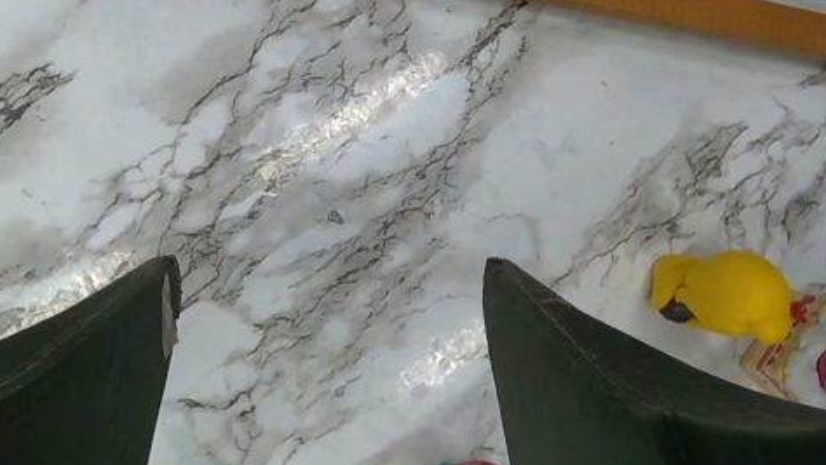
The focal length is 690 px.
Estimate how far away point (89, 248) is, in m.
0.261
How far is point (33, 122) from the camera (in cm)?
26.1
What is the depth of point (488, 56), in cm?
30.5
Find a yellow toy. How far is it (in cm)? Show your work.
Pixel: (731, 293)
Edges: (653, 274), (790, 305)
Size in the image = √((790 - 653)² + (305 - 274)²) = 140 px
True size ≈ 5.6 cm
Depth = focal length × true size / size in the image = 690 × 5.6 / 140 = 27.6 cm
